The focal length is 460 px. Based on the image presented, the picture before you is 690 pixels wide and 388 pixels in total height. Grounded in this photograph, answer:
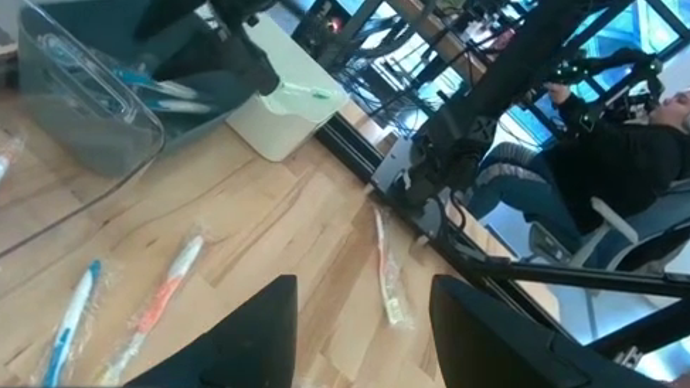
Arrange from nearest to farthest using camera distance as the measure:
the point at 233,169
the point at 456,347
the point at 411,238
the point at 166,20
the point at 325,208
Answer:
the point at 456,347 < the point at 166,20 < the point at 233,169 < the point at 325,208 < the point at 411,238

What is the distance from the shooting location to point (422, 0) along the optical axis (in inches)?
72.76

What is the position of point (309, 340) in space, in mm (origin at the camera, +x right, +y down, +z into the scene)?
(-33, 137, 423)

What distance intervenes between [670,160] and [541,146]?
18.57 inches

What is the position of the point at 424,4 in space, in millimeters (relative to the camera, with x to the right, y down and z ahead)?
(312, -748, 1846)

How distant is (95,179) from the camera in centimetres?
38.3

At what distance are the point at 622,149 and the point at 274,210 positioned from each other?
179.8cm

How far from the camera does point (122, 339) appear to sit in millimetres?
315

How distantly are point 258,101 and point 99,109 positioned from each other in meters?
0.20

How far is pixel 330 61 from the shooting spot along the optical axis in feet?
6.71

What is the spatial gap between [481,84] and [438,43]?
1344 millimetres

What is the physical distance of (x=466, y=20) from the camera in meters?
1.89

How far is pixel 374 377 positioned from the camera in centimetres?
44.6

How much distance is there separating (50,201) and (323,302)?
0.857 ft

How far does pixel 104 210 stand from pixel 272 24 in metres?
0.36

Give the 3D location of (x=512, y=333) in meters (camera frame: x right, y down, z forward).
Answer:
(0.027, 0.023, 0.075)

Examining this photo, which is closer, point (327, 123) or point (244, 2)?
point (244, 2)

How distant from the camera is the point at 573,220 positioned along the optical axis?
216.7 centimetres

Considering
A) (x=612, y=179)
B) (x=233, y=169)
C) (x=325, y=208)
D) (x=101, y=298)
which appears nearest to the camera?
(x=101, y=298)

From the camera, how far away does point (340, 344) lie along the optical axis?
0.45m

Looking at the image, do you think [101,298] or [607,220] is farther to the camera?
[607,220]

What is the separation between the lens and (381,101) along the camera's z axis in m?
2.75
